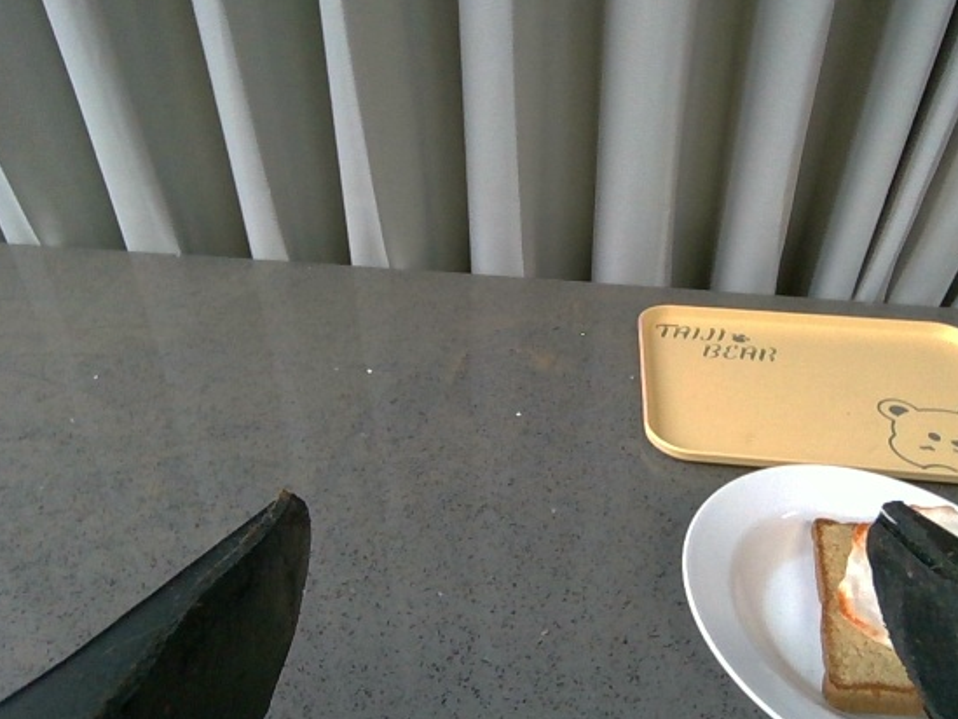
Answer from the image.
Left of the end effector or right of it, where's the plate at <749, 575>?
right
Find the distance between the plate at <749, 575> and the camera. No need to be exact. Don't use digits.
thirty-nine centimetres
